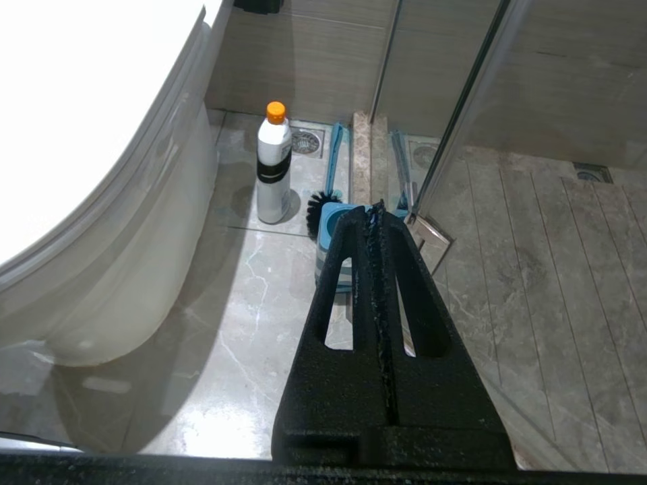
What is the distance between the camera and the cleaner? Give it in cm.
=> 75.7
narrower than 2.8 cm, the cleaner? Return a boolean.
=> False
